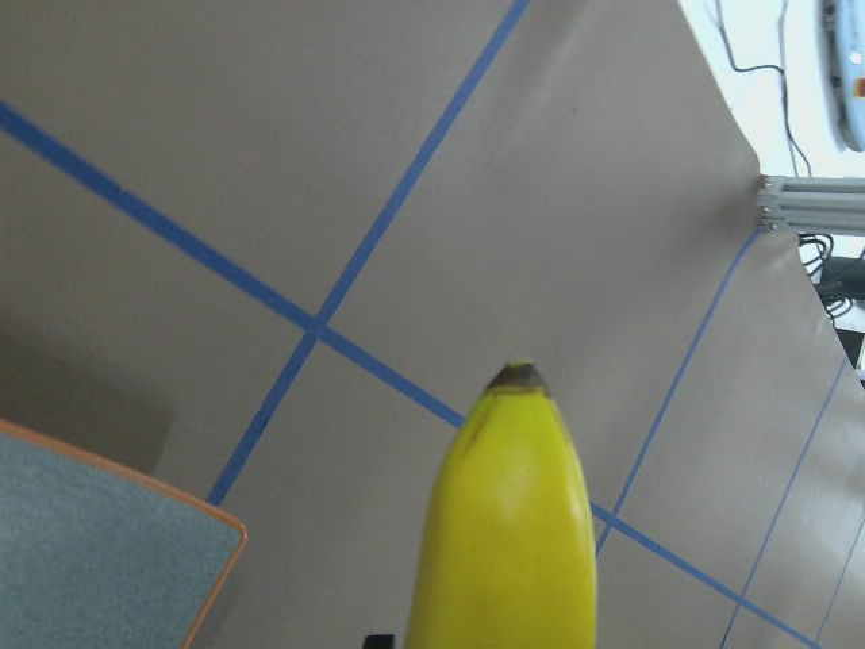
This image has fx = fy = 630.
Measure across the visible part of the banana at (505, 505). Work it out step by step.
Real span ≈ 3.5 cm
Edges: (430, 505), (588, 505)
Apparent span = 588 − 430 = 158 px
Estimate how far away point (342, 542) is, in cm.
43.7
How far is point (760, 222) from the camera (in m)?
0.698
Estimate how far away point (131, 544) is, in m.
0.300
